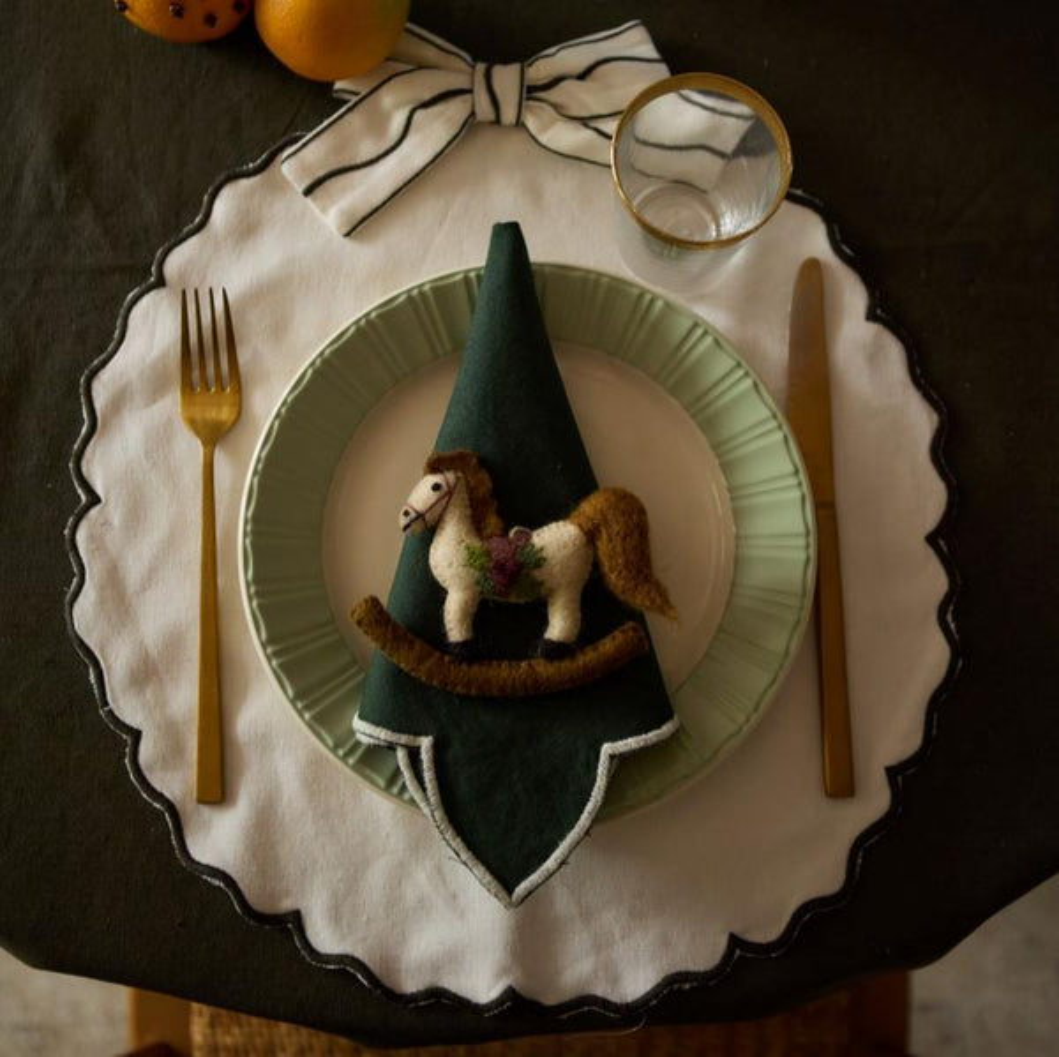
### Not the length, the width: how wide is the mint green plate at (x=581, y=323) (centimeters)? Number only.
23.6

### Before I go further, how long is the dark green folded napkin at (x=540, y=738) (centimeters)? Number only.
26.5

### Figure out the length of the gold knife at (x=819, y=480). Measure in centimeters. Number only.
22.7

### Along whichever side is longest, how long is the gold fork at (x=209, y=429) (centimeters)? Number only.
21.9

### Quick check: width of the white scalloped placemat at (x=378, y=840) (centimeters)? Number only.
37.7

